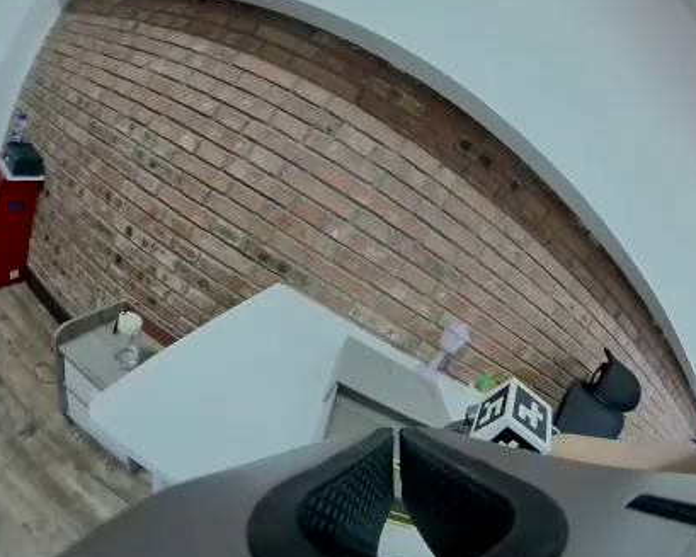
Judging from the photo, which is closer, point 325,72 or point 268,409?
point 268,409

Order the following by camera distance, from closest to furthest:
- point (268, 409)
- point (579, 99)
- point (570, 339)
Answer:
point (268, 409)
point (579, 99)
point (570, 339)

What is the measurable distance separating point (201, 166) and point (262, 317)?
531mm

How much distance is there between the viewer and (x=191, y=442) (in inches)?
8.57

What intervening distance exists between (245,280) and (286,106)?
512 millimetres

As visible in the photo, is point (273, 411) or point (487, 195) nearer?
point (273, 411)

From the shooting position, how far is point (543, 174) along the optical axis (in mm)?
573

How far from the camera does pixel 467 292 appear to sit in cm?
71.6

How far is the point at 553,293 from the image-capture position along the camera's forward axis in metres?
0.691

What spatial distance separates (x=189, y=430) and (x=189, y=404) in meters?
0.035

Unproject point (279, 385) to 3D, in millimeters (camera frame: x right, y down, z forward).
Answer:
(-107, 160, 369)

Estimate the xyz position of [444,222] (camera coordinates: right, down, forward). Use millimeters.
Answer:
(271, -164, 691)

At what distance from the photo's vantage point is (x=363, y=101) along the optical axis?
2.144 ft

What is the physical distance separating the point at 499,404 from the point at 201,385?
1.140ft

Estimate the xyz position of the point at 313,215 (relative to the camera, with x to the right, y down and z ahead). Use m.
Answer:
(-0.096, -0.175, 0.717)

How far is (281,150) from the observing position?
0.694 m

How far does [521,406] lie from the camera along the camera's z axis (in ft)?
0.651

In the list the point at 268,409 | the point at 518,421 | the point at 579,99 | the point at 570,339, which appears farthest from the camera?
the point at 570,339

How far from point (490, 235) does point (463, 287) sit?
17.5 centimetres

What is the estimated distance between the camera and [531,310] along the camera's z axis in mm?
707

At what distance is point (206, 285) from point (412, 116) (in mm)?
781

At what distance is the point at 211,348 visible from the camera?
362mm

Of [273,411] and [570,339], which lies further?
[570,339]
